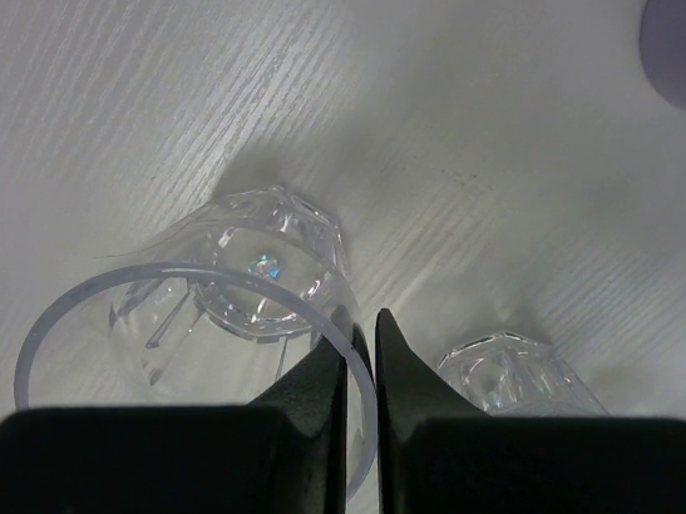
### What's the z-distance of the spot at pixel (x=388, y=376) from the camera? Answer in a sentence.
The camera sees the spot at pixel (x=388, y=376) at a depth of 0.092 metres.

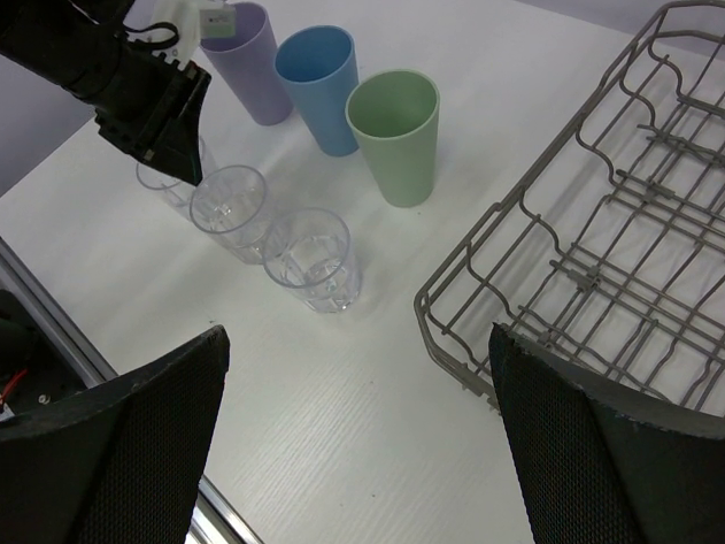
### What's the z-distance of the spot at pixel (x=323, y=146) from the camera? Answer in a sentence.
The camera sees the spot at pixel (x=323, y=146) at a depth of 0.550 metres.

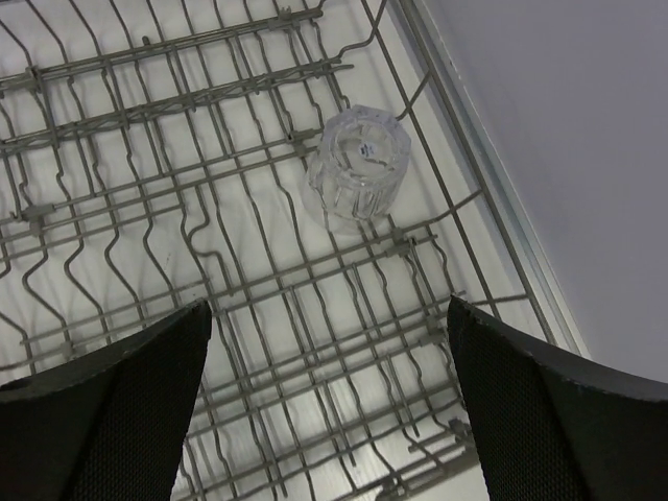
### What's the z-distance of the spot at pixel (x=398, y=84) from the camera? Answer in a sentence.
The camera sees the spot at pixel (x=398, y=84) at a depth of 0.404 metres.

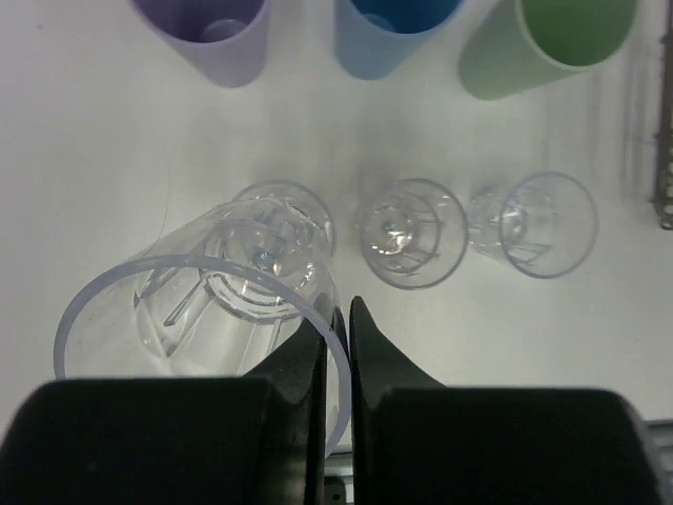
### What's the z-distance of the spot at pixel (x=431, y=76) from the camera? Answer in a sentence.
The camera sees the spot at pixel (x=431, y=76) at a depth of 0.385 metres.

